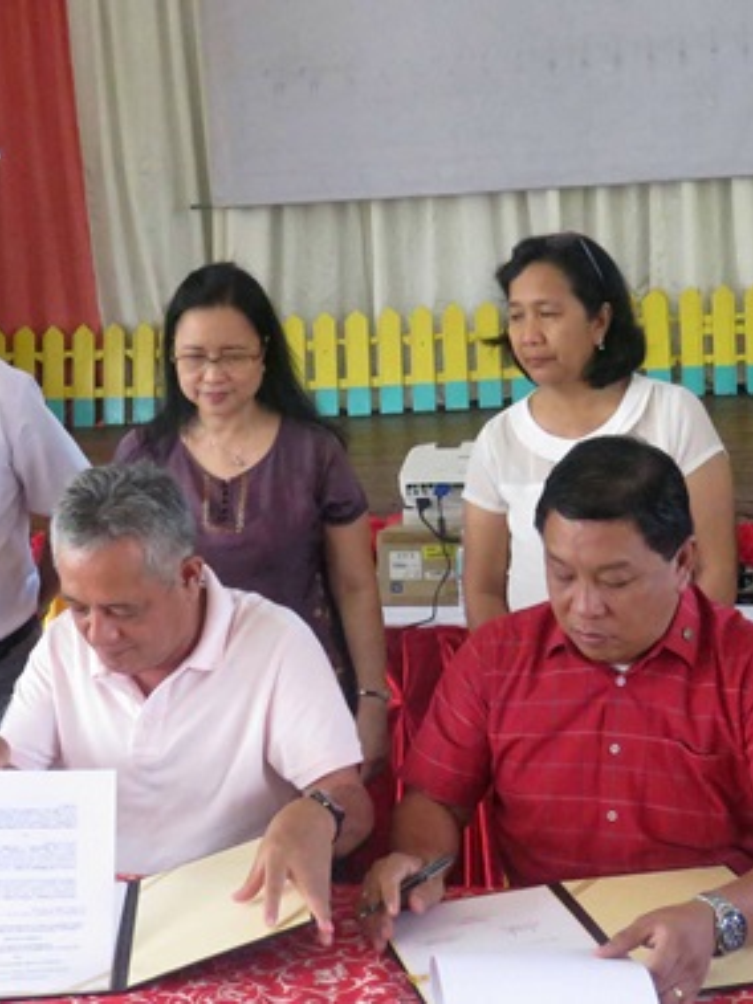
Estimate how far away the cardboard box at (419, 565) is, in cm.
360.4
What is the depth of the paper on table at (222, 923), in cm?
173.8
